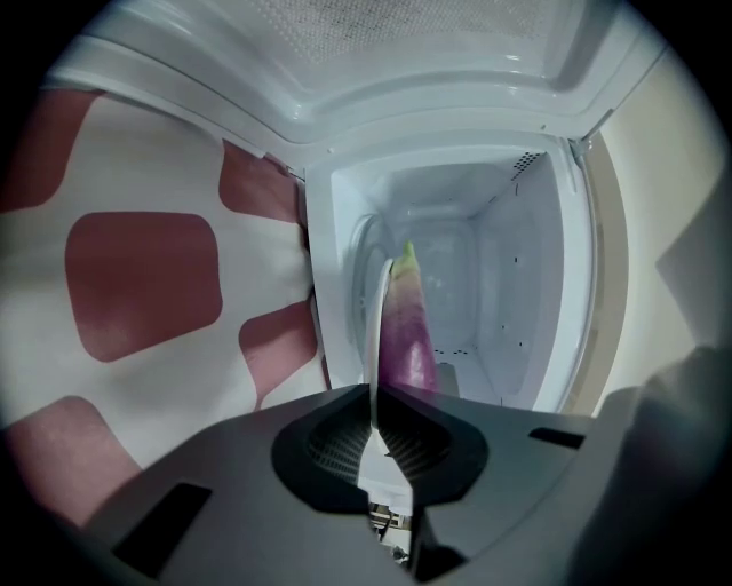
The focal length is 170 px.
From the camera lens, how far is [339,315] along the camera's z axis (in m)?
0.150

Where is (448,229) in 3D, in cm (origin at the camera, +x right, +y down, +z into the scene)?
(16.9, -14.0, 32.7)

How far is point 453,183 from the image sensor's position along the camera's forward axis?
0.199m

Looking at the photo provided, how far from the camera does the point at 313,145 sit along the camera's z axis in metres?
0.099

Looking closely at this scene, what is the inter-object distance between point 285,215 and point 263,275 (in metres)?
0.059

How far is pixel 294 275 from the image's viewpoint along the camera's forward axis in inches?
5.66

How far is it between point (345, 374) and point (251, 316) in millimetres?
103

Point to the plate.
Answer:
(374, 325)

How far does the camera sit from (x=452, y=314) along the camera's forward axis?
1.176 feet

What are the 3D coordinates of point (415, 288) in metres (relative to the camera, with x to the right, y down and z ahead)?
(0.039, -0.006, 0.139)

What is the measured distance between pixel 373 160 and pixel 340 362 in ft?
0.588

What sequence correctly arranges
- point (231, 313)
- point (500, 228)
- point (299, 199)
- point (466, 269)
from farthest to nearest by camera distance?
point (466, 269) → point (500, 228) → point (299, 199) → point (231, 313)

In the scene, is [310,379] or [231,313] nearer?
[231,313]

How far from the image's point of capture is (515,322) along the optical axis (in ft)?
0.675

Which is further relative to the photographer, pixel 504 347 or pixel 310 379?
pixel 504 347

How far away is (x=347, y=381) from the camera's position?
162 mm

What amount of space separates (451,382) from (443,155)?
0.305m

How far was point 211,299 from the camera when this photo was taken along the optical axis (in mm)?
78

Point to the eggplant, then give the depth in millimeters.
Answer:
[407, 337], 125 millimeters
